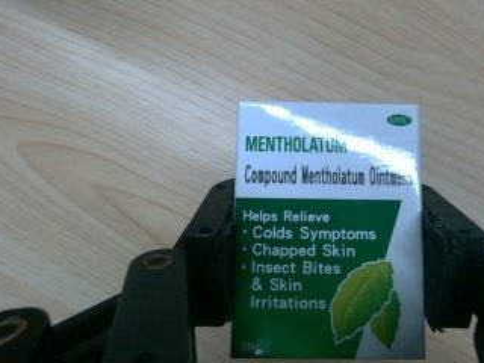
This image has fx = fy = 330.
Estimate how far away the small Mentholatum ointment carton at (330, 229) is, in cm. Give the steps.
Real size ≈ 4.5 cm
Edge pixels: (238, 229), (419, 229)
Size in the image = 419 - 238 = 181 px
Distance = focal length * real size / size in the image = 330 * 4.5 / 181 = 8.2 cm
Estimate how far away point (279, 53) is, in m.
0.156
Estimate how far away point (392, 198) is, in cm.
8.2
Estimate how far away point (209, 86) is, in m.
0.151
